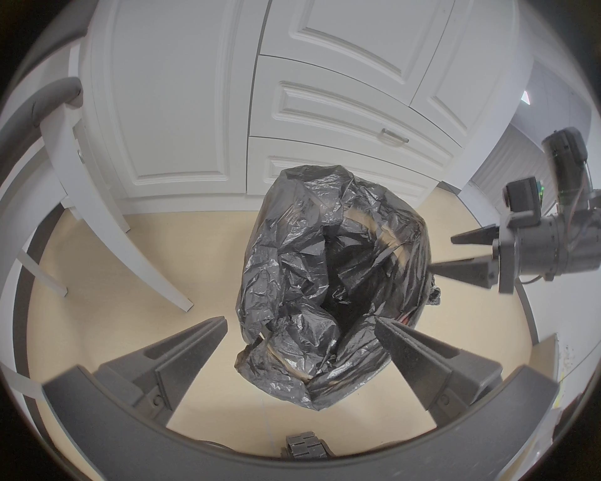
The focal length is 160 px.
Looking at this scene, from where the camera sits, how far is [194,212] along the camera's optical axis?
1.610ft

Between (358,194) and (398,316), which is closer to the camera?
(398,316)

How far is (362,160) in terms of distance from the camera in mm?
453

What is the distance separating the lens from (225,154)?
1.187 feet

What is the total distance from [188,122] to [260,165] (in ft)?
0.70

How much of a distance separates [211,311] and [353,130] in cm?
58.0

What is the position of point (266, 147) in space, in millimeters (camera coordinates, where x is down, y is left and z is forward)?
(-237, 85, 374)

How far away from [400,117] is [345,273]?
0.45 metres

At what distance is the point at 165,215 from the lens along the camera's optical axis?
1.490 ft

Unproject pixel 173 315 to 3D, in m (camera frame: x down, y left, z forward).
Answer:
(0.177, 0.302, 0.303)

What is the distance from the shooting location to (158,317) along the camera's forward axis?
0.29m

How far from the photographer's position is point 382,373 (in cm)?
32.3

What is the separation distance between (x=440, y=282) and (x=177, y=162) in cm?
105.0

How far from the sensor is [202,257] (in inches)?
16.16

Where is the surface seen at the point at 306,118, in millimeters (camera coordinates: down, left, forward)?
(-289, -15, 327)

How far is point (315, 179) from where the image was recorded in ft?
0.75

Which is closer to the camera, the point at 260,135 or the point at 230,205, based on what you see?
the point at 260,135

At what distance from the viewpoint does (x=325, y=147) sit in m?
0.40

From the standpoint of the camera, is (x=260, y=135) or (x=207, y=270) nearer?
(x=260, y=135)

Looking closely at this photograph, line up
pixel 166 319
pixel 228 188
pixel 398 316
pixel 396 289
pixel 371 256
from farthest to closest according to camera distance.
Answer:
1. pixel 228 188
2. pixel 166 319
3. pixel 371 256
4. pixel 396 289
5. pixel 398 316

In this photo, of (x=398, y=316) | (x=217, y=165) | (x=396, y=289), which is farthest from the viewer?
(x=217, y=165)

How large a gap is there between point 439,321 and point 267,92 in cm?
87.3

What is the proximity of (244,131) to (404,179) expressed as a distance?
58.0 cm
